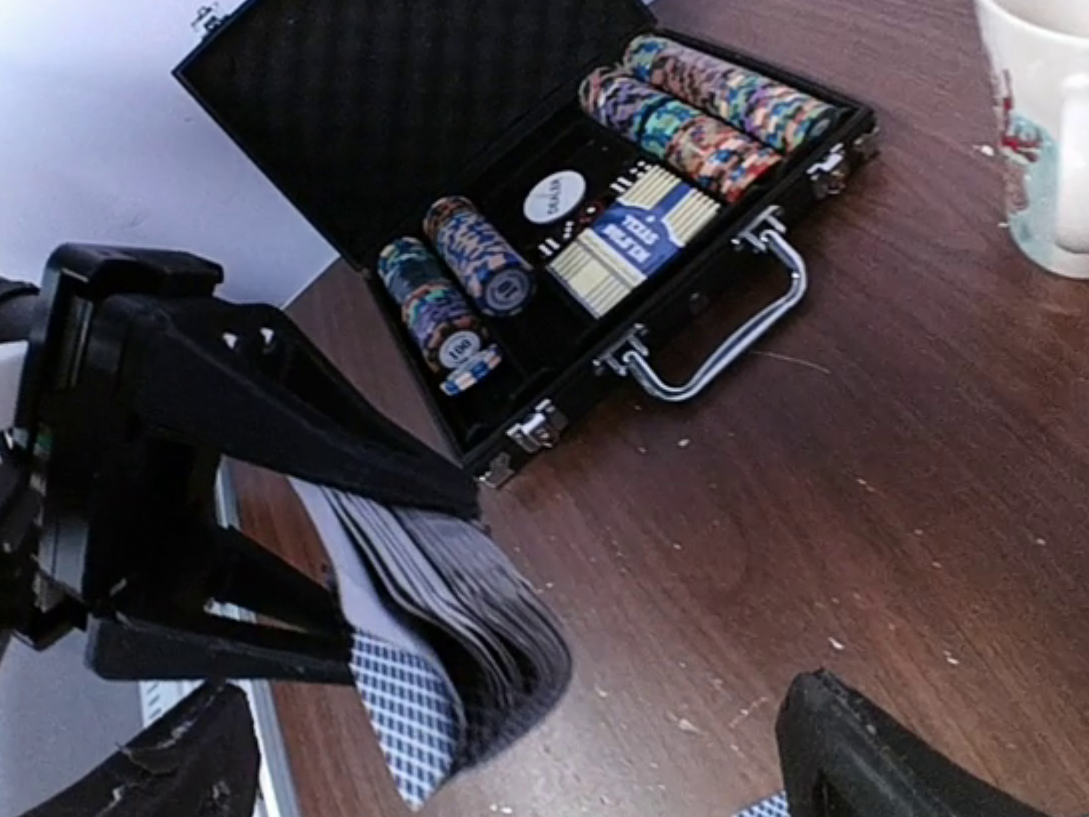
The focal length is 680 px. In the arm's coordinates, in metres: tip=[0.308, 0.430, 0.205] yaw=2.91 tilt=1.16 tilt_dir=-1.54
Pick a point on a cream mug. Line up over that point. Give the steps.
Cream mug: pixel (1064, 196)
Going straight down, the gripper lands at: (763, 762)
Gap right in the picture ≈ 0.167 m
Gap up in the picture ≈ 0.137 m
Picture right, in the arm's axes = (cos(yaw), sin(yaw)) = (cos(2.91), sin(2.91)) = (-0.973, 0.230)
Picture up, in the arm's axes = (-sin(yaw), cos(yaw)) = (-0.230, -0.973)
Move = gap right · picture right + gap up · picture up = 0.167 · (-0.973, 0.230) + 0.137 · (-0.230, -0.973) = (-0.194, -0.095) m
New position = tip + move = (0.308, 0.430) + (-0.194, -0.095) = (0.114, 0.335) m
Distance to move = √((-0.194)² + (-0.095)²) = 0.216 m
Lined up before the move (within 0.02 m)? 0.216 ≥ 0.02, so no
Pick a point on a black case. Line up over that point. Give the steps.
Black case: pixel (406, 66)
Going straight down, the gripper lands at: (763, 762)
Gap right in the picture ≈ -0.116 m
Gap up in the picture ≈ 0.426 m
Picture right, in the arm's axes = (cos(yaw), sin(yaw)) = (cos(2.91), sin(2.91)) = (-0.973, 0.230)
Picture up, in the arm's axes = (-sin(yaw), cos(yaw)) = (-0.230, -0.973)
Move = gap right · picture right + gap up · picture up = -0.116 · (-0.973, 0.230) + 0.426 · (-0.230, -0.973) = (0.015, -0.441) m
New position = tip + move = (0.308, 0.430) + (0.015, -0.441) = (0.323, -0.011) m
Distance to move = √(0.015² + (-0.441)²) = 0.441 m
Lined up before the move (within 0.02 m)? 0.441 ≥ 0.02, so no
